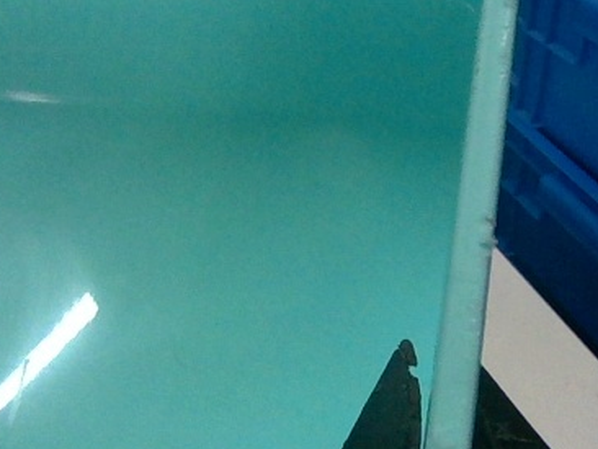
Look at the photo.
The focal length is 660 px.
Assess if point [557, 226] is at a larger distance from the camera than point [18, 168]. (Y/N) Y
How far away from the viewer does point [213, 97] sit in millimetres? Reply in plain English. 185 mm, roughly.
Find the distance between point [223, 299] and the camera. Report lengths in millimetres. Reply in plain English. Depth: 167 mm.
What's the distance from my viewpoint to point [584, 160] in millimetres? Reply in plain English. Roughly 497 mm.
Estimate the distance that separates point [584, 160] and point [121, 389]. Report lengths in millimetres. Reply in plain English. The distance is about 436 mm.
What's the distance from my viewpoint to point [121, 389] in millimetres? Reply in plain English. Close to 167 mm.
